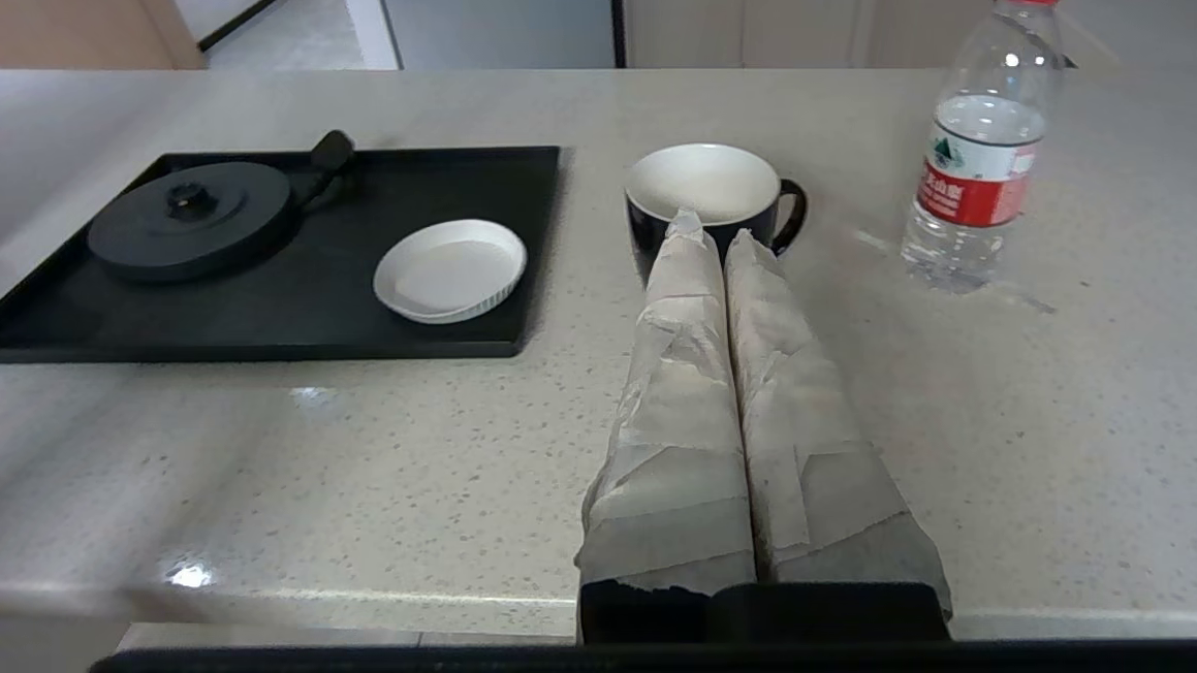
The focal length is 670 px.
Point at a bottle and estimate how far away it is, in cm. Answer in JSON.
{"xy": [1003, 81], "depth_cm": 35.6}
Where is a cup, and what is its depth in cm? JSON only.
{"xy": [714, 179], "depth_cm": 41.7}
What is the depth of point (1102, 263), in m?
0.468
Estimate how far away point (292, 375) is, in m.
0.406
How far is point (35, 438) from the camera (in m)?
0.374
